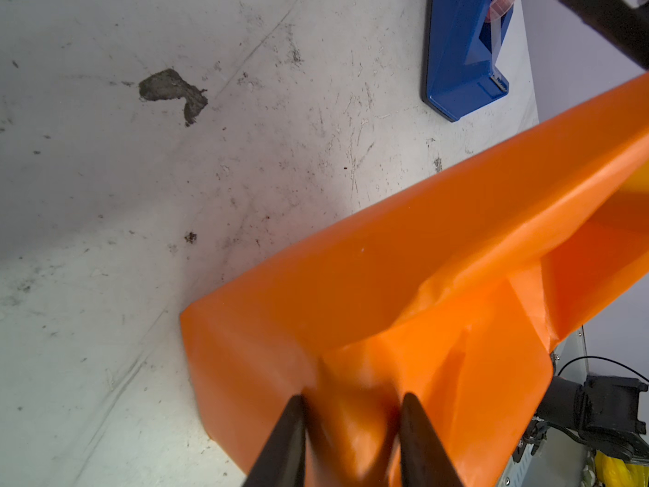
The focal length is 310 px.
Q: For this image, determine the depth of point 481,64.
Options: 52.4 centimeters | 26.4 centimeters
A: 26.4 centimeters
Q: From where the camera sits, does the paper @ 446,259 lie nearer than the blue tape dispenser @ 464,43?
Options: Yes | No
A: Yes
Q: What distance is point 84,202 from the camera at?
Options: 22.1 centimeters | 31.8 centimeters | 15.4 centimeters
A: 15.4 centimeters
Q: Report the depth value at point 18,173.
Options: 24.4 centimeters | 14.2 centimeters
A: 14.2 centimeters
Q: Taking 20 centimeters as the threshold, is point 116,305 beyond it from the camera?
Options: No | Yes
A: No
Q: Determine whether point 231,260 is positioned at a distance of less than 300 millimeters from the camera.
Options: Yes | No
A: Yes
